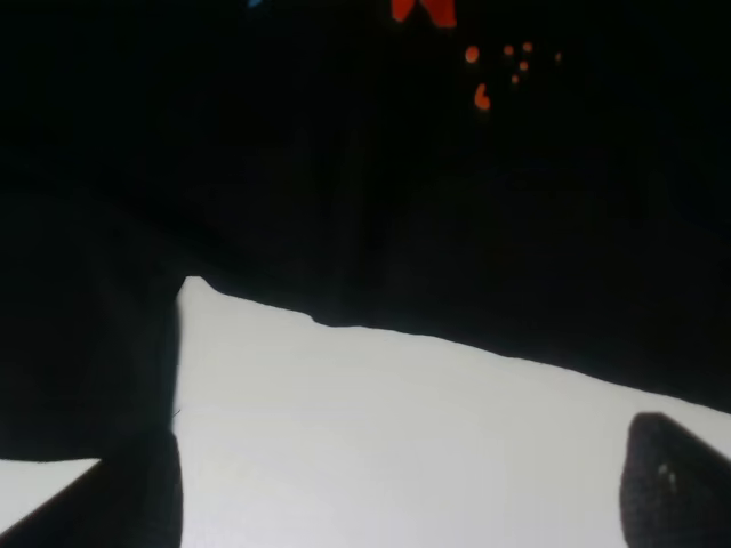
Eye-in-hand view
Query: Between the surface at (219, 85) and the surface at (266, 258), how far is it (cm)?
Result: ~6.4 cm
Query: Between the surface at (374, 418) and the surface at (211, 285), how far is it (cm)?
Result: ~7.8 cm
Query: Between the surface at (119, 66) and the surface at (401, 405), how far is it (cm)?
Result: ~15.9 cm
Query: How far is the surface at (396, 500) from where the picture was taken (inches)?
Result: ~10.1 in
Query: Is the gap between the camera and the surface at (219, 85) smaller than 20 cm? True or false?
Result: False
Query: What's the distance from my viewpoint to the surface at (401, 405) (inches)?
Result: ~10.2 in
